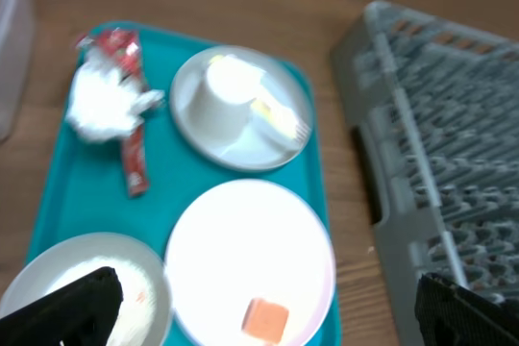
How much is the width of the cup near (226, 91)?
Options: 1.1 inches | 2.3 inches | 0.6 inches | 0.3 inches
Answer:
2.3 inches
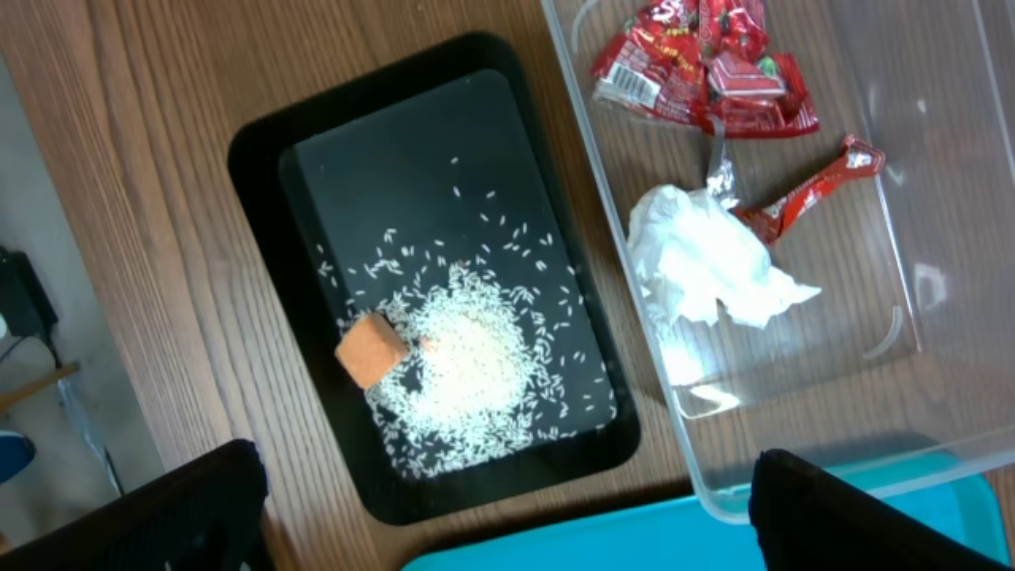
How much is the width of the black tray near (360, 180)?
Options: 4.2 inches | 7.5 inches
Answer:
7.5 inches
